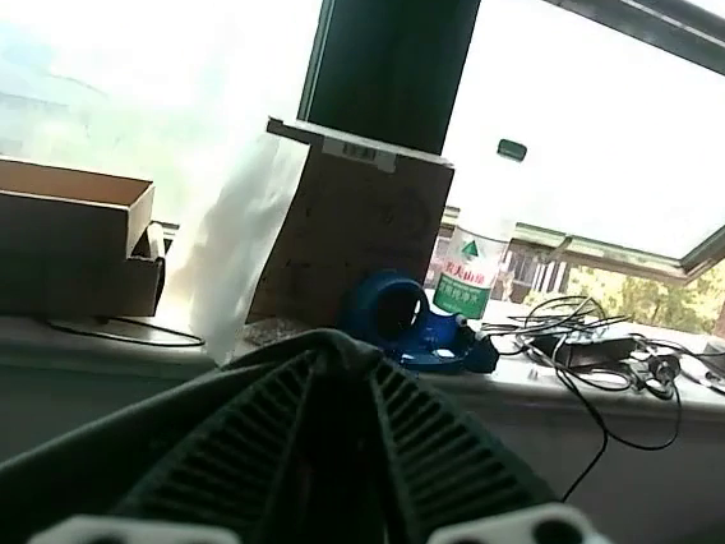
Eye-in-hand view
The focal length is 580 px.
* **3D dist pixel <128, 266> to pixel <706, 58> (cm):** 77.9
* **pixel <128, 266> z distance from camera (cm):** 52.3
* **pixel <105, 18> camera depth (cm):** 69.6
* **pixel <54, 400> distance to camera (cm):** 48.7
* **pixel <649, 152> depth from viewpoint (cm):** 91.4
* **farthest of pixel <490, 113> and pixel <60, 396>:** pixel <490, 113>
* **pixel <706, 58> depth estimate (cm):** 77.9
